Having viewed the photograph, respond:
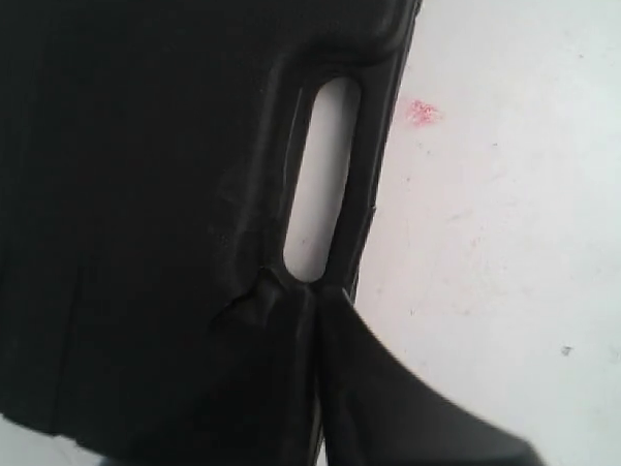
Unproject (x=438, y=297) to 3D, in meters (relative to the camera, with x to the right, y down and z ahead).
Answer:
(0.062, 0.031, 0.249)

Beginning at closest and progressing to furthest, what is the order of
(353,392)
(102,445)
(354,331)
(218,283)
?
(353,392)
(354,331)
(218,283)
(102,445)

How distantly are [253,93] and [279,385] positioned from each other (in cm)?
15.4

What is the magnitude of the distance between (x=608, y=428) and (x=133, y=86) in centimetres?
26.2

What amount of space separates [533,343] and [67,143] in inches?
9.10

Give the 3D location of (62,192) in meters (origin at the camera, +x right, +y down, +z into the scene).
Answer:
(-0.110, -0.018, 0.227)

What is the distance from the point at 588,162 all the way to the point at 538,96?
37 mm

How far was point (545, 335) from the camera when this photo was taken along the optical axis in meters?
0.24

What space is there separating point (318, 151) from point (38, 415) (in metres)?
0.18

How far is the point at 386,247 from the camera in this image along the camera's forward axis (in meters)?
0.25

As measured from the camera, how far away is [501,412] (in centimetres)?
24.8

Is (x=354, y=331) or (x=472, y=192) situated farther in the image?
(x=472, y=192)

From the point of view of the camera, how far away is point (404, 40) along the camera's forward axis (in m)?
0.21

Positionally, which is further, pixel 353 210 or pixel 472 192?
pixel 472 192

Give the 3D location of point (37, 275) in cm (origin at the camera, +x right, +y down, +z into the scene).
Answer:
(-12.3, 1.9, 23.2)

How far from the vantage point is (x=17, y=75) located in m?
0.23

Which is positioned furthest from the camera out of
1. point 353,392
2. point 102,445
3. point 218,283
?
point 102,445

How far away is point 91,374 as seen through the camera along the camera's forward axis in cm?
22.9

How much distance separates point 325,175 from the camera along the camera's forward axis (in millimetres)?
256

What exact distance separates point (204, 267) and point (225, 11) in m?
0.11

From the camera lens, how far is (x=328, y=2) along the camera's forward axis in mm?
196

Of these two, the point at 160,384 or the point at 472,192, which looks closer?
the point at 160,384

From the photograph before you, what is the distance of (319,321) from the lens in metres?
0.10
